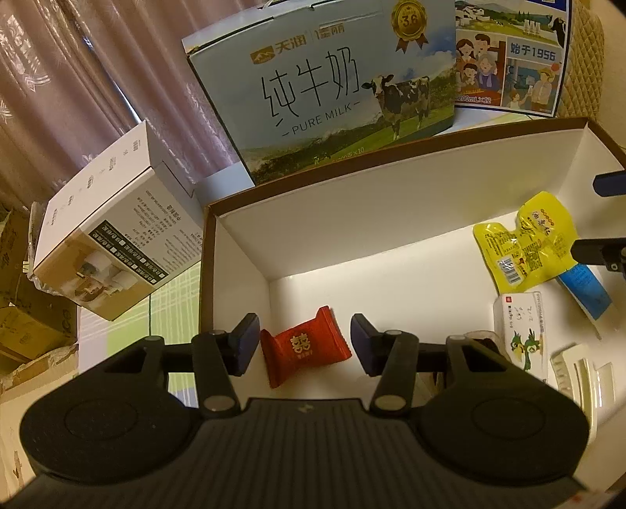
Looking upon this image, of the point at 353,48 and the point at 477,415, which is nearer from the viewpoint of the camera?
the point at 477,415

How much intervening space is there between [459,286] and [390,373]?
19.0 centimetres

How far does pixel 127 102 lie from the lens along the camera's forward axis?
0.879 metres

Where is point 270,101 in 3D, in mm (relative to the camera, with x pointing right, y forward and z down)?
(-29, 222, -124)

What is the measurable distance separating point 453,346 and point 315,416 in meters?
0.055

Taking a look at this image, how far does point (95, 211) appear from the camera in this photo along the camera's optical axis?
0.212m

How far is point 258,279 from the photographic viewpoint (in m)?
0.251

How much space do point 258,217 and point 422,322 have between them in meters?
0.155

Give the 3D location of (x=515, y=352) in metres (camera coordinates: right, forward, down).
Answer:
(0.152, 0.162, 0.075)

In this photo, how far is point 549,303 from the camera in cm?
19.0

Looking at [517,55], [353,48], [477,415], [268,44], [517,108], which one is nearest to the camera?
[477,415]

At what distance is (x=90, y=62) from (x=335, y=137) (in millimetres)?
1075

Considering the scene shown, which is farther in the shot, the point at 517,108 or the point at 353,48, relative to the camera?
the point at 517,108

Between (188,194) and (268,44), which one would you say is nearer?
(268,44)

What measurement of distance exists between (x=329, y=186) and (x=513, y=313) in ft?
0.553

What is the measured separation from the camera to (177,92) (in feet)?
3.168

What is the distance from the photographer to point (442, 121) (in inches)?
12.54

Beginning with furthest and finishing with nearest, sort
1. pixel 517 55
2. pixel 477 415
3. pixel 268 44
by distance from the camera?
pixel 517 55, pixel 268 44, pixel 477 415

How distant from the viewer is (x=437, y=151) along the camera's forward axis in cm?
17.6

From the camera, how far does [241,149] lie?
0.247m

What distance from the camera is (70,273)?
22.9 cm

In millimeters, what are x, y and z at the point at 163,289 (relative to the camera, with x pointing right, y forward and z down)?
(-167, 312, 48)

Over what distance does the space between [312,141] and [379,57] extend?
0.107 metres
